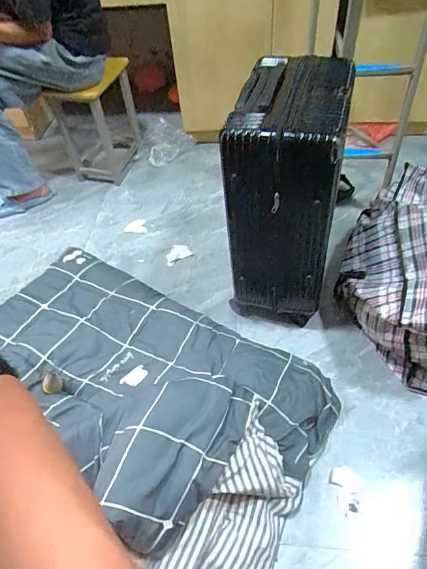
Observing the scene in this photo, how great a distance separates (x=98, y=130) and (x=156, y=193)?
0.47 meters

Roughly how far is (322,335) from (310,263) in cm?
26.6

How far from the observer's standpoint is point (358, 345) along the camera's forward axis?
1193 millimetres

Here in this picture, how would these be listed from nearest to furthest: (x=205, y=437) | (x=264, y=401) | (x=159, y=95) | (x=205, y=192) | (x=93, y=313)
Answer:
(x=205, y=437)
(x=264, y=401)
(x=93, y=313)
(x=205, y=192)
(x=159, y=95)

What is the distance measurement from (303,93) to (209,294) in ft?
2.22

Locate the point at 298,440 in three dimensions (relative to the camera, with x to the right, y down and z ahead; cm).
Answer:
(20.4, 37.7, 99.2)

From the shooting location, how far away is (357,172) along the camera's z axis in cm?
163.9

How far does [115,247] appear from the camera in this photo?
154.8cm

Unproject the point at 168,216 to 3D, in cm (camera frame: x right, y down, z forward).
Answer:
(-18.2, -27.0, 164.6)

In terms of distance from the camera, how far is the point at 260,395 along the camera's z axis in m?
0.99

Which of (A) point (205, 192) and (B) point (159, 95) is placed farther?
(B) point (159, 95)

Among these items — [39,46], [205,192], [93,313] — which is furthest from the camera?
[205,192]

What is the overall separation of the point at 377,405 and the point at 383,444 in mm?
100

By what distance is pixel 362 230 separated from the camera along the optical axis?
1243 mm

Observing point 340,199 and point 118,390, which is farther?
point 340,199

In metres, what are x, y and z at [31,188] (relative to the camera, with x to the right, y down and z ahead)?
(-0.723, -0.383, 1.637)

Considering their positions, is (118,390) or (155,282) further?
(155,282)

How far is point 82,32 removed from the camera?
1431 millimetres

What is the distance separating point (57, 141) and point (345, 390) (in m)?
1.66

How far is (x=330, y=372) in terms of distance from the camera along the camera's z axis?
3.810 feet

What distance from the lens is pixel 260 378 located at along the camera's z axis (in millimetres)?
1025

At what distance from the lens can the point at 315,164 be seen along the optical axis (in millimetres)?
864
